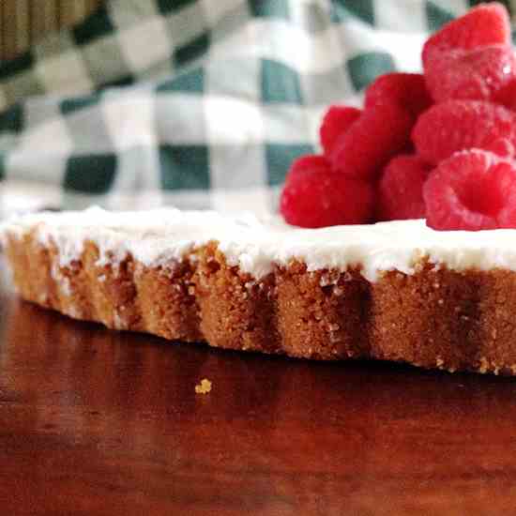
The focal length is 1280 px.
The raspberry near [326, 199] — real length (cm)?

2.1

